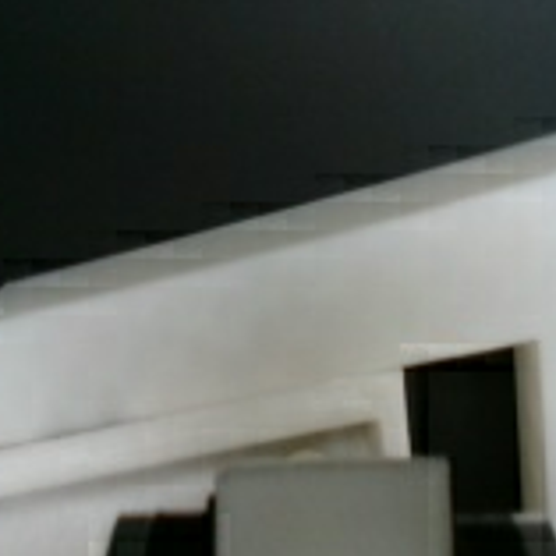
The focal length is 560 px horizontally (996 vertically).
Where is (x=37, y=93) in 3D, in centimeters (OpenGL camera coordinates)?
(-7.0, 3.0, -16.4)

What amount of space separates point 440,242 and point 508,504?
59 millimetres

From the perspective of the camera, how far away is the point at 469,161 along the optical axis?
0.473 feet

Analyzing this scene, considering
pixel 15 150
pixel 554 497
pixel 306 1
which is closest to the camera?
pixel 554 497

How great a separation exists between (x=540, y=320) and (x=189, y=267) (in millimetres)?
82

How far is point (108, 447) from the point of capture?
0.15 m

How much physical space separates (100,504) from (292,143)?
0.279 feet

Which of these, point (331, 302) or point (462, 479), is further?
point (462, 479)

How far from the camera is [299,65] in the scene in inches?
5.91

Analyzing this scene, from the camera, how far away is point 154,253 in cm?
15.8

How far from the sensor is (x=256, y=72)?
15.2 centimetres

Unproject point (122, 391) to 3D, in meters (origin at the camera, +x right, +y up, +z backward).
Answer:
(-0.039, -0.016, -0.143)

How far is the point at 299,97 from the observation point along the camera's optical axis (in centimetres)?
15.1

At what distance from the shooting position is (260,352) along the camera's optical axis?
0.14m

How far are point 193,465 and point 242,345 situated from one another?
41 millimetres

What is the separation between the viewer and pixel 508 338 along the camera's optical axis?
12.4cm

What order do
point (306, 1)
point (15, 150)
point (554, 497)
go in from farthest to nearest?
point (15, 150), point (306, 1), point (554, 497)

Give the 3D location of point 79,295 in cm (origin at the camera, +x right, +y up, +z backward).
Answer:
(-5.1, -0.3, -14.5)

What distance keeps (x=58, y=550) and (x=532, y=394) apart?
13.6cm

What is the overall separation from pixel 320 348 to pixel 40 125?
0.302ft

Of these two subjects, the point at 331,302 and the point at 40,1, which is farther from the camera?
the point at 40,1

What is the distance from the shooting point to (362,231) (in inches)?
5.00
